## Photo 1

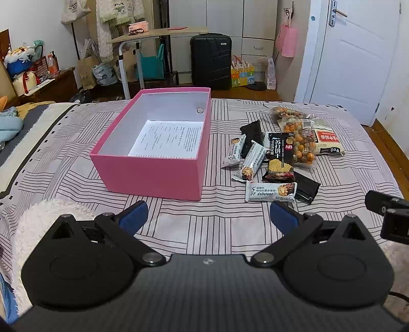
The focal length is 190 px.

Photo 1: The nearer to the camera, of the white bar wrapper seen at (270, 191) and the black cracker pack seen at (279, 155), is the white bar wrapper.
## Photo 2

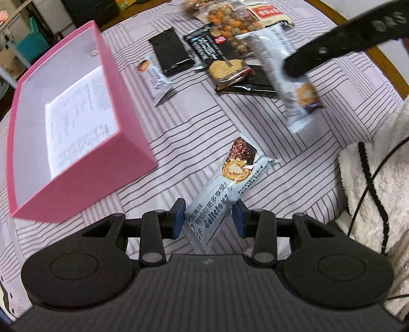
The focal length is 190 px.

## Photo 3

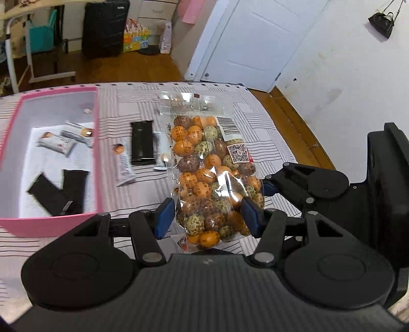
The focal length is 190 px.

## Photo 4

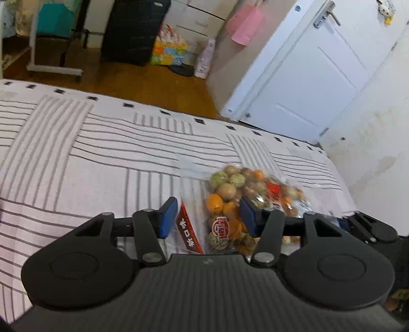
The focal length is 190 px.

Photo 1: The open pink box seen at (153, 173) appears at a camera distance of 313 millimetres.
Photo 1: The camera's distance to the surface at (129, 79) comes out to 1512 millimetres.
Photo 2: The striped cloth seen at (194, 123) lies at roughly 270 millimetres from the camera.
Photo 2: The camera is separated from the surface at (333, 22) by 364 millimetres.
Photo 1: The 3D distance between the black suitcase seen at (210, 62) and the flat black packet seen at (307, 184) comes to 1518 millimetres.
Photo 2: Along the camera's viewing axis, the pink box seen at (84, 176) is 169 millimetres out.
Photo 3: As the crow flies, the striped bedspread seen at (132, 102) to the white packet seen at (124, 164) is 228 millimetres.
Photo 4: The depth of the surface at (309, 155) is 372 millimetres.
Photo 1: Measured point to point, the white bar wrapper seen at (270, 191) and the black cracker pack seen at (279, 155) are 91 millimetres apart.
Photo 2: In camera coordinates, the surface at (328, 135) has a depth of 238 millimetres.
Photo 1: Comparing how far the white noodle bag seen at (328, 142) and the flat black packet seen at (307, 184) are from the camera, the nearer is the flat black packet.
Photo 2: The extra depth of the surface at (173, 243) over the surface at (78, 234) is 150 millimetres.
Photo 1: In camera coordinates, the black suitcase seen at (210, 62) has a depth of 1552 millimetres.
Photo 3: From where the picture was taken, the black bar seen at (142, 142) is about 422 millimetres away.
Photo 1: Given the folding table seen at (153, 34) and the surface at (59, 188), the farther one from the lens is the folding table seen at (153, 34).
